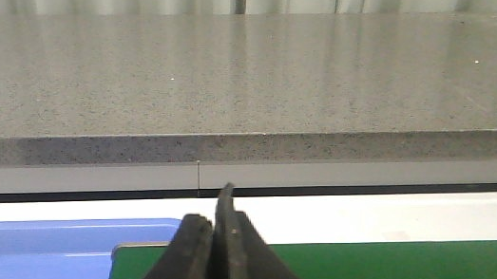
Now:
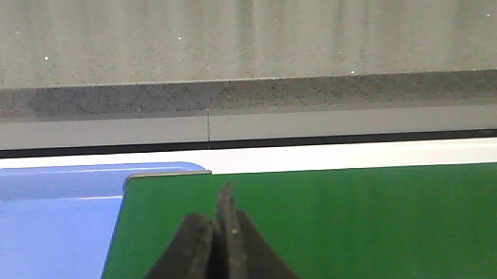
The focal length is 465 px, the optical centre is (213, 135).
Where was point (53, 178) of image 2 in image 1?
[42, 235]
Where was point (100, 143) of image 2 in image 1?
[90, 190]
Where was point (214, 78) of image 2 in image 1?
[205, 130]
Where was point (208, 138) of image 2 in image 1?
[198, 185]
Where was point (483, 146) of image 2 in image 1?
[469, 203]
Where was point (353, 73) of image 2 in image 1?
[342, 130]
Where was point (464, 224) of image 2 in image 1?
out of view
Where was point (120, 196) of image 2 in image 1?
[108, 253]
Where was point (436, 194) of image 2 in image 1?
[421, 275]
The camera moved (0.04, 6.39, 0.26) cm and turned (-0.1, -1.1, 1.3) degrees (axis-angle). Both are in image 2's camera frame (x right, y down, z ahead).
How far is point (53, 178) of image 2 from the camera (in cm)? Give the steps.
Match in image 1: (42, 235)
Lens distortion: small
Corrected for the turn = (42, 235) rotated by (0.1, 1.1, -1.3) degrees = (54, 237)
Parallax in y = 237 - 178 = 59 px
Pixels from centre = 237 - 135 = 102 px
Depth = (focal length * move down - pixels from centre * move ahead) / parallax = (465 * 6.39 - 102 * 0.26) / 59 = (2971.35 - 26.52) / 59 = 2944.83 / 59 = 49.9 cm
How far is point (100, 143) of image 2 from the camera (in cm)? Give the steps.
Match in image 1: (90, 190)
Lens distortion: small
Corrected for the turn = (90, 190) rotated by (0.1, 1.1, -1.3) degrees = (101, 192)
Parallax in y = 192 - 143 = 49 px
Pixels from centre = 192 - 135 = 57 px
Depth = (focal length * move down - pixels from centre * move ahead) / parallax = (465 * 6.39 - 57 * 0.26) / 49 = (2971.35 - 14.82) / 49 = 2956.53 / 49 = 60.3 cm
